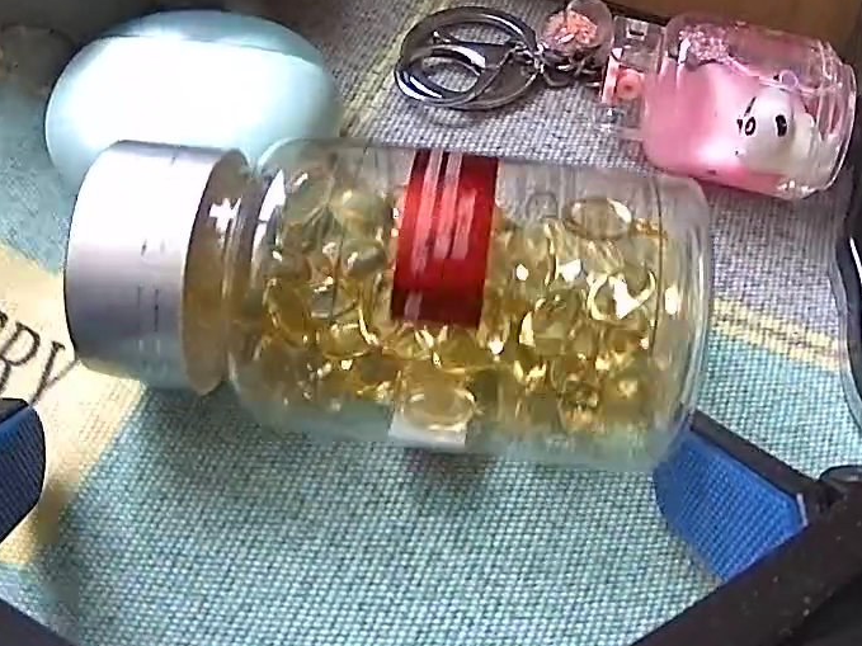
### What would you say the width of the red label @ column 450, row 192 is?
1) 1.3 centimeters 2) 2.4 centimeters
1) 1.3 centimeters

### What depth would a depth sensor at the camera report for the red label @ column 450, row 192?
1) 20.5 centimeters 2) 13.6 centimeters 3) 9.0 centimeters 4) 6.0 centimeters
2) 13.6 centimeters

